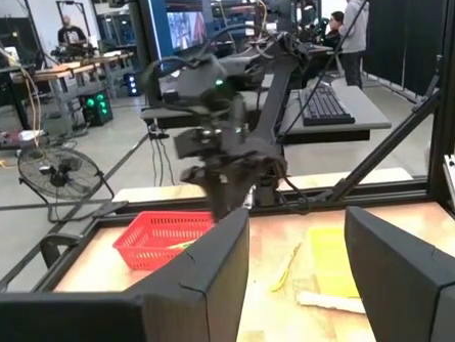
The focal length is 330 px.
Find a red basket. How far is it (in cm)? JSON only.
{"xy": [161, 229], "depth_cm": 64.5}
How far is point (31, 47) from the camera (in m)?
3.956
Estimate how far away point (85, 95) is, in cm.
425.6
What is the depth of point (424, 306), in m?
0.061
